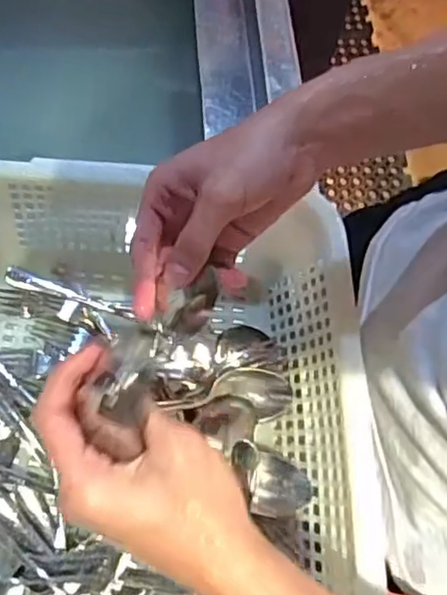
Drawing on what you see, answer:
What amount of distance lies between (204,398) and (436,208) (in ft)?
0.798

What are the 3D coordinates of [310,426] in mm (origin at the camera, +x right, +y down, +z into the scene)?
(61, 92, 523)

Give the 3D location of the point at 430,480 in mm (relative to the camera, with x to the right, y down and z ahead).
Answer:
(128, 110, 463)

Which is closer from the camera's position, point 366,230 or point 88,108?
point 366,230

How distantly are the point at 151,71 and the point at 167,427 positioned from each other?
688mm

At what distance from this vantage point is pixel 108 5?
2.595ft

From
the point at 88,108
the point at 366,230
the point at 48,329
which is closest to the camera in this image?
the point at 48,329

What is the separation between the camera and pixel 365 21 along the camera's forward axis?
1731 mm

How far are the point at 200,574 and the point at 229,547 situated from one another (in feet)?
0.065

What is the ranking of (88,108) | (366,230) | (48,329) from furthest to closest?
1. (88,108)
2. (366,230)
3. (48,329)

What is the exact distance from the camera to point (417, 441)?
1.542ft

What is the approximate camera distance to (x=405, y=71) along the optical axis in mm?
352

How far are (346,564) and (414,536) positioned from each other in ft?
0.205

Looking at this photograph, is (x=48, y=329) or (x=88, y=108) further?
(x=88, y=108)

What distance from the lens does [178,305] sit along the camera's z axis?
0.378 metres

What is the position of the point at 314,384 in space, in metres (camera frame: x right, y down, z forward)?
(0.066, 0.060, 0.519)

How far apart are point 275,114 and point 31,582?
379 millimetres

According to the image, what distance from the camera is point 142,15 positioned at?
0.802 meters

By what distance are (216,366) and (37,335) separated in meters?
0.166

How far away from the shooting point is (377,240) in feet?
1.848

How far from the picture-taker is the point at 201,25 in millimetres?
695

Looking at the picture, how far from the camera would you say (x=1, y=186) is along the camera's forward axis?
18.95 inches

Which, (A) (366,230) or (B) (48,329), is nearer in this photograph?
(B) (48,329)
